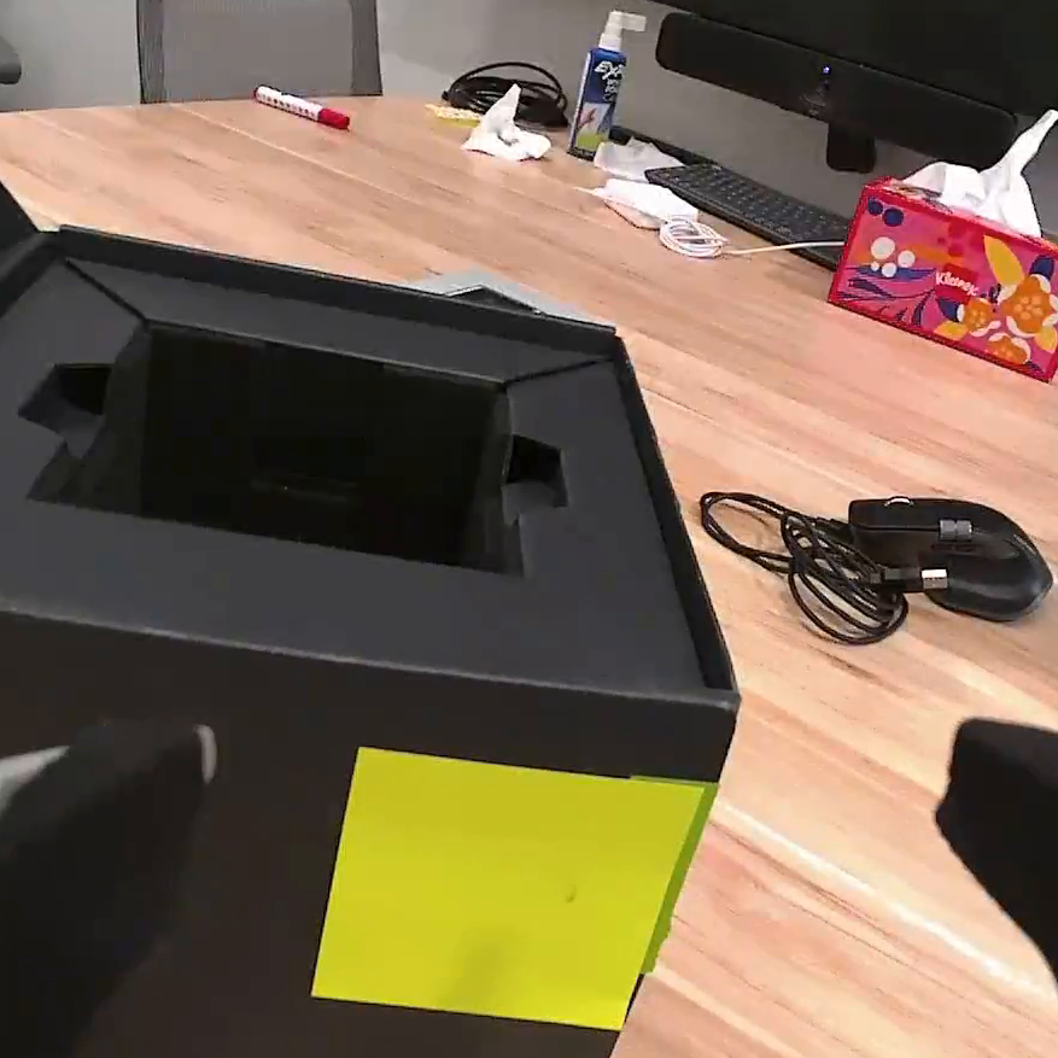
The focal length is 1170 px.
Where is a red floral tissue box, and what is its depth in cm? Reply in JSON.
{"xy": [924, 266], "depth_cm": 110.9}
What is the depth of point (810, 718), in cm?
51.5
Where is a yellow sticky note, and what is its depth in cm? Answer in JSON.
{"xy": [495, 889], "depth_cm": 26.4}
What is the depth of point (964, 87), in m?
1.338
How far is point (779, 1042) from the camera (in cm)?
35.6
